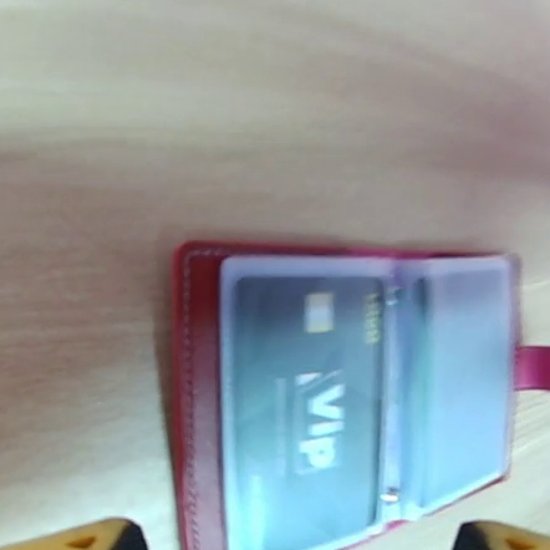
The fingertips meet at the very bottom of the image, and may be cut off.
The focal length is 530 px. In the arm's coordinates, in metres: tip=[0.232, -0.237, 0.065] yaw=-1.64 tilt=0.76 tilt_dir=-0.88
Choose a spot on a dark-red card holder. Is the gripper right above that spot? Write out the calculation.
Dark-red card holder: pixel (193, 424)
Going straight down, the gripper lands at: (187, 473)
Offset right in the picture ≈ 0.002 m
Offset up in the picture ≈ 0.014 m
Picture right, in the arm's axes = (cos(yaw), sin(yaw)) = (cos(-1.64), sin(-1.64)) = (-0.069, -0.998)
Picture up, in the arm's axes = (-sin(yaw), cos(yaw)) = (0.998, -0.069)
Move = offset right · picture right + offset up · picture up = 0.002 · (-0.069, -0.998) + 0.014 · (0.998, -0.069) = (0.014, -0.003) m
Goal = tip + move = (0.232, -0.237) + (0.014, -0.003) = (0.246, -0.240) m
Distance to move = √(0.014² + (-0.003)²) = 0.014 m
Lined up (within 0.02 m)? 0.014 < 0.02, so yes
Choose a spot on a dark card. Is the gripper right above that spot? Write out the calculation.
Dark card: pixel (311, 401)
Going straight down, the gripper lands at: (187, 473)
Offset right in the picture ≈ 0.037 m
Offset up in the picture ≈ 0.018 m
Picture right, in the arm's axes = (cos(yaw), sin(yaw)) = (cos(-1.64), sin(-1.64)) = (-0.069, -0.998)
Picture up, in the arm's axes = (-sin(yaw), cos(yaw)) = (0.998, -0.069)
Move = offset right · picture right + offset up · picture up = 0.037 · (-0.069, -0.998) + 0.018 · (0.998, -0.069) = (0.015, -0.038) m
Goal = tip + move = (0.232, -0.237) + (0.015, -0.038) = (0.247, -0.275) m
Distance to move = √(0.015² + (-0.038)²) = 0.041 m
Lined up (within 0.02 m)? 0.041 ≥ 0.02, so no
